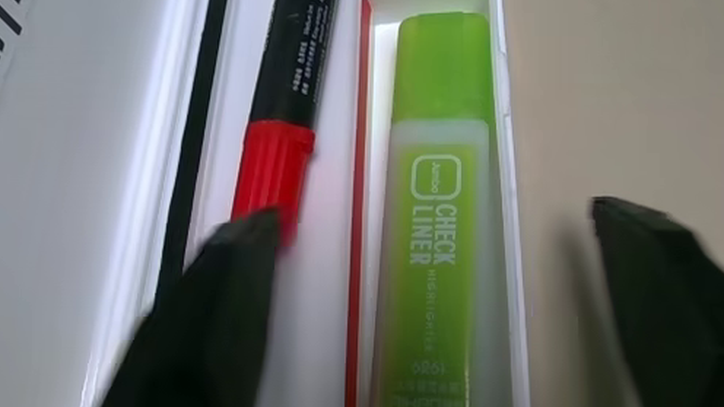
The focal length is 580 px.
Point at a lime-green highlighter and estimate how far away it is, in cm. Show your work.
Pixel: (435, 283)
Opposite edges: (384, 224), (491, 231)
Apparent size = sqrt((491 - 384)^2 + (231 - 224)^2) = 107 px
Physical size ≈ 2.5 cm
Depth = focal length * physical size / apparent size = 580 * 2.5 / 107 = 13.6 cm
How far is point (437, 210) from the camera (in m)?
0.132
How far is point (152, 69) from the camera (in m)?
0.154
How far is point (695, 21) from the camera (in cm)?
15.8
